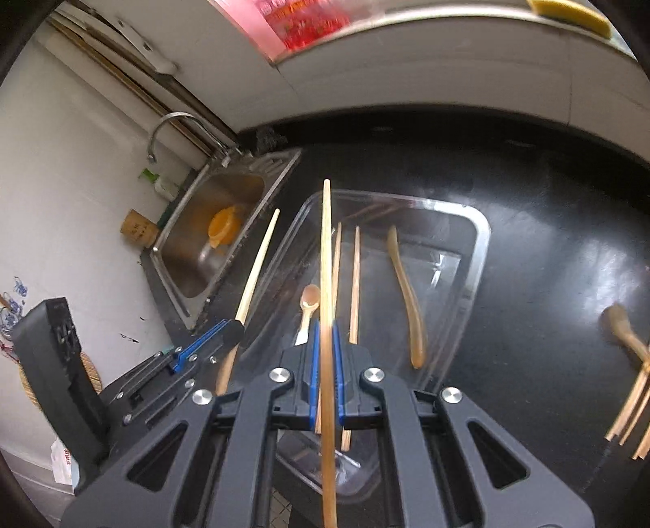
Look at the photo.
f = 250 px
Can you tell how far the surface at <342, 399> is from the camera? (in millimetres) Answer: Approximately 72 mm.
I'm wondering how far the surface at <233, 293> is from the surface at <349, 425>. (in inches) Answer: Approximately 13 in.
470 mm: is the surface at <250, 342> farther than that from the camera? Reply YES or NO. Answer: NO.
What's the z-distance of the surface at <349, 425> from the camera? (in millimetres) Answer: Approximately 66 mm.
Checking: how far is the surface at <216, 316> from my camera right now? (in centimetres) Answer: Approximately 37 cm.
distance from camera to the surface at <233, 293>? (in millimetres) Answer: Approximately 365 mm.
